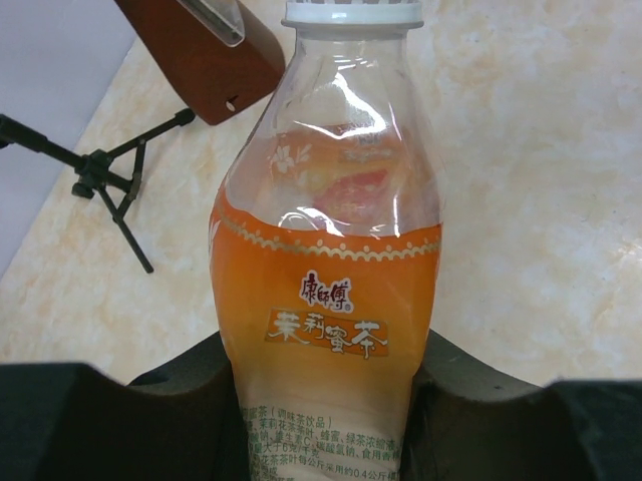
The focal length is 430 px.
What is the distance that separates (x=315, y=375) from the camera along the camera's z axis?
8.0cm

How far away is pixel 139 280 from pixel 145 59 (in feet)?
1.048

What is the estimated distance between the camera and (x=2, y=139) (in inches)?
14.99

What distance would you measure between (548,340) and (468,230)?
0.303ft

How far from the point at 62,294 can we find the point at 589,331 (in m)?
0.533

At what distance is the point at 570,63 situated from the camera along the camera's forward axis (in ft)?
1.073

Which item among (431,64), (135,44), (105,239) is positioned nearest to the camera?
(431,64)

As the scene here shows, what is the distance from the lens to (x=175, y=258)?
0.448 m

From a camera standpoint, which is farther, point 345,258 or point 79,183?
point 79,183

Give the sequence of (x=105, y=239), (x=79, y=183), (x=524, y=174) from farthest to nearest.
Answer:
(x=105, y=239)
(x=79, y=183)
(x=524, y=174)

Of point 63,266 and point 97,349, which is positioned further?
point 63,266

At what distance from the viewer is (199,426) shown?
0.064 metres

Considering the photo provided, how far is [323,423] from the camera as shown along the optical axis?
8.2 centimetres

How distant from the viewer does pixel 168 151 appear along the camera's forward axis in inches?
19.96

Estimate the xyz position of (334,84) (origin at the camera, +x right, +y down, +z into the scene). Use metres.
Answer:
(0.003, -0.032, 0.088)

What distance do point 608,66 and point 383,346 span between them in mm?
343

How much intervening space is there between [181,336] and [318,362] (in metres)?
0.365

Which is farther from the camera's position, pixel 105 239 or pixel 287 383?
pixel 105 239

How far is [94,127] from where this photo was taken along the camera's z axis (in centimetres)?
59.3

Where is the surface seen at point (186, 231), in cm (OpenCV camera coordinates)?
(-14.0, -0.9, 45.2)

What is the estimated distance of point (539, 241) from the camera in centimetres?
29.9

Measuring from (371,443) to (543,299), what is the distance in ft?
0.814

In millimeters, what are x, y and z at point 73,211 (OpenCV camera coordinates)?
(-315, -36, 553)
